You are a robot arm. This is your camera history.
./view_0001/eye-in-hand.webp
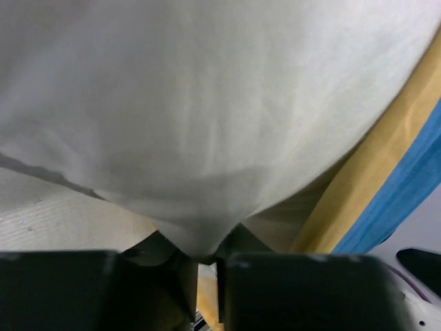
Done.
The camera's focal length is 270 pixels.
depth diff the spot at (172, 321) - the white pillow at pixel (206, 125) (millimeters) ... -30
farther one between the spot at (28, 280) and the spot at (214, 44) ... spot at (214, 44)
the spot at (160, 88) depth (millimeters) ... 91
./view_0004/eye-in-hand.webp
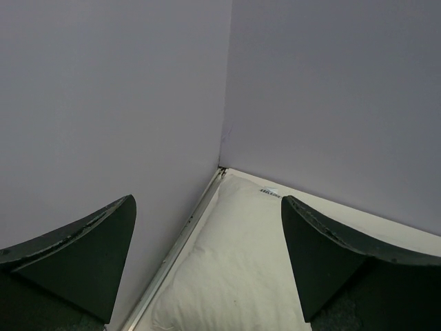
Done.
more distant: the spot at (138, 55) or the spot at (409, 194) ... spot at (409, 194)
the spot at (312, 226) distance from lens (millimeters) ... 100
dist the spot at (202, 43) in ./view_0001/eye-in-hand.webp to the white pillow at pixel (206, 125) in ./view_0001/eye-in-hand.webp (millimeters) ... 27
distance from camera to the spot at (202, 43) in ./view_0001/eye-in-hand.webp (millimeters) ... 91
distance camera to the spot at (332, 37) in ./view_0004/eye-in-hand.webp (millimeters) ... 606
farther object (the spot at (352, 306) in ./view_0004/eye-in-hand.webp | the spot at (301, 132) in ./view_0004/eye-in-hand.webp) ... spot at (301, 132) in ./view_0004/eye-in-hand.webp
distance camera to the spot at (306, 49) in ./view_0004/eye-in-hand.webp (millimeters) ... 645
